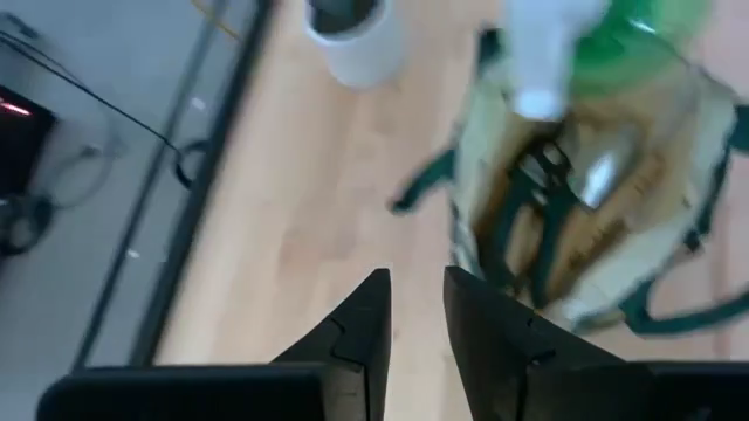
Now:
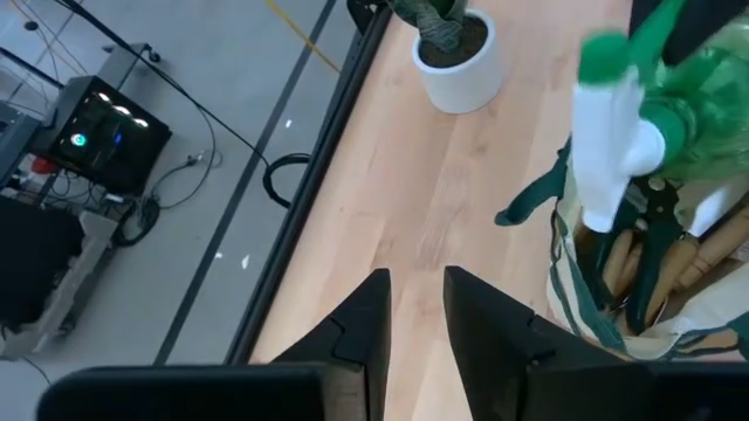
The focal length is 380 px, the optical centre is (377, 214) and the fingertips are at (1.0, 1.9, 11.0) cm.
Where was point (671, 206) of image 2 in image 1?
[564, 176]
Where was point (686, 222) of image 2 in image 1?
[577, 190]
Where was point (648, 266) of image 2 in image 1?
[545, 240]
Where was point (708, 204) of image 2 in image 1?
[598, 170]
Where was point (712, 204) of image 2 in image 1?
[602, 170]
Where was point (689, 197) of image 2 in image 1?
[581, 166]
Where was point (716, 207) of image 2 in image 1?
[608, 174]
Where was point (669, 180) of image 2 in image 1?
[564, 151]
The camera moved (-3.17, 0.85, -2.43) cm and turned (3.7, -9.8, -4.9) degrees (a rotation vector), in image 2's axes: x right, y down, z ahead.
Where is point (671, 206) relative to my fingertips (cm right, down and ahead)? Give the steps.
Match in image 1: (564, 176)
Lens distortion: small, but the point shifts too little to triangulate reliably
Estimated depth ≈ 24.0 cm
Right of the camera ≈ 18.8 cm
Down from the camera ≈ -0.5 cm
From the fingertips = (right, down, depth) - fingertips = (18.8, -0.5, 24.0) - (1.0, 1.9, 11.0) = (17.8, -2.4, 13.0) cm
Between the fingers? no
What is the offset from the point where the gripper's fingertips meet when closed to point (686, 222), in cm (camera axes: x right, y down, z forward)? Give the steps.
Match in image 1: (577, 190)
Lens distortion: small, but the point shifts too little to triangulate reliably
Estimated depth ≈ 24.6 cm
Right of the camera ≈ 20.3 cm
Down from the camera ≈ 0.6 cm
From the fingertips = (right, down, depth) - fingertips = (20.3, 0.6, 24.6) - (1.0, 1.9, 11.0) = (19.3, -1.3, 13.6) cm
Between the fingers? no
